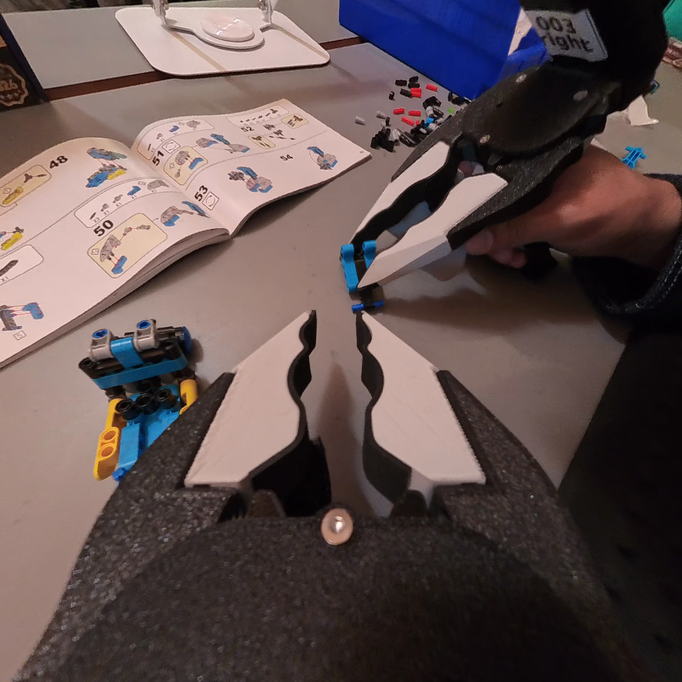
I need to know: is the blue bin at (435,40) nearer the camera than the grey table at (461,354) is? True or false? false
I need to know: is the spot at (427,86) nearer the camera than the open instruction booklet at (166,184) is? True or false? false
I need to know: is the spot at (394,512) nearer the camera than the spot at (315,354) is? True or false? true
I need to know: is the spot at (315,260) nearer the camera than the spot at (302,45) is? True or false? true
